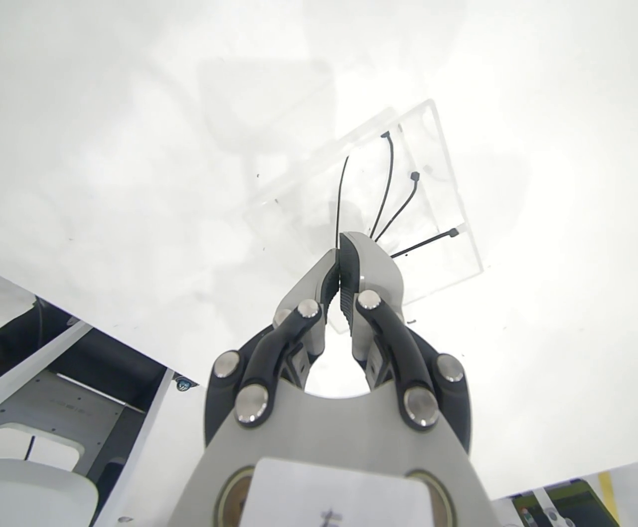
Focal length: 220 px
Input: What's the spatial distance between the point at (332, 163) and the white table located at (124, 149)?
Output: ~11.7 centimetres
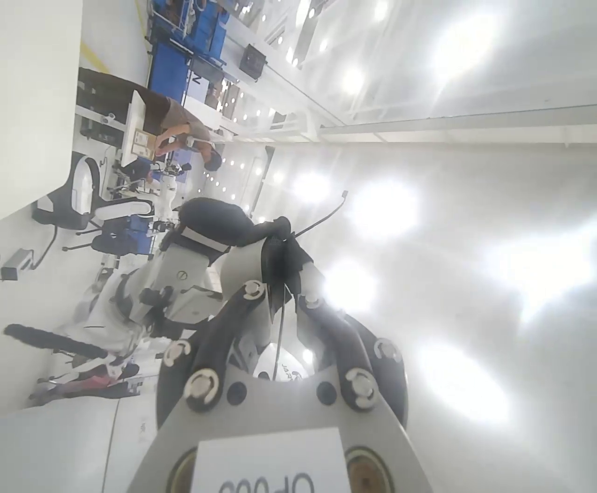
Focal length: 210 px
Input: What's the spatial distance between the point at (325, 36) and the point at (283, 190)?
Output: ~375.8 centimetres
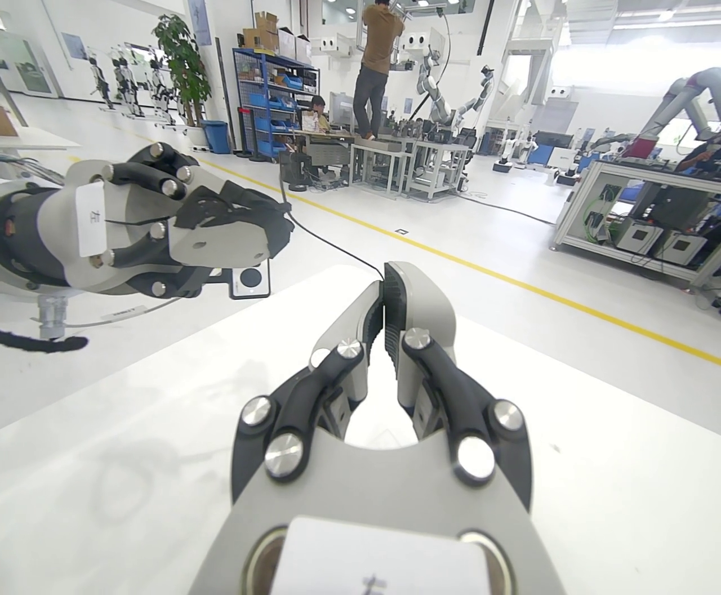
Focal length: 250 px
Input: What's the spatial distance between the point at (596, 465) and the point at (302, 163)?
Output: ~403.6 centimetres
